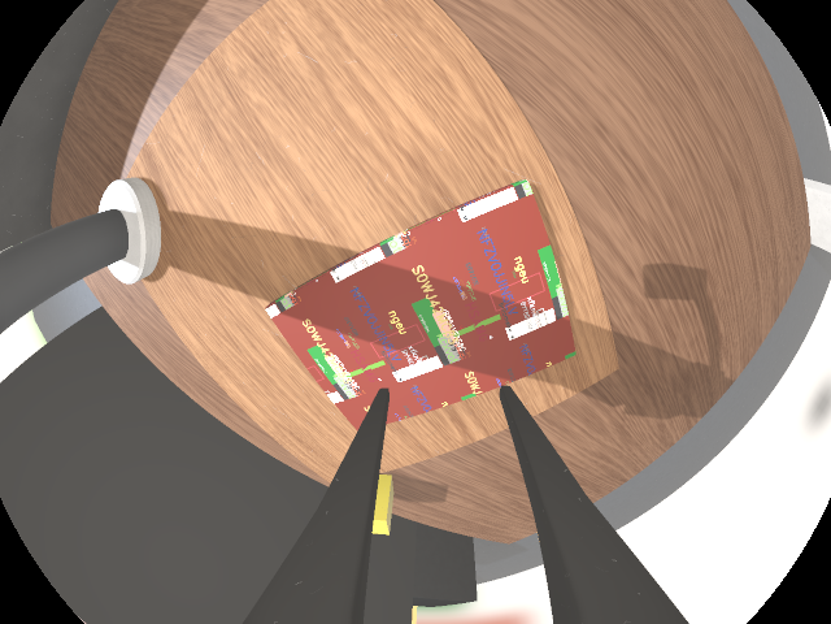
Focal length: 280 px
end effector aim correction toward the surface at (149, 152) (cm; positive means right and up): [-22.0, 14.6]
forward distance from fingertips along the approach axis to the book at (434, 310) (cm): 4.9
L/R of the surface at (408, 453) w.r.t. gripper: left
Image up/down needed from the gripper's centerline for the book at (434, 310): up
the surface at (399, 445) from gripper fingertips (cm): 13.2
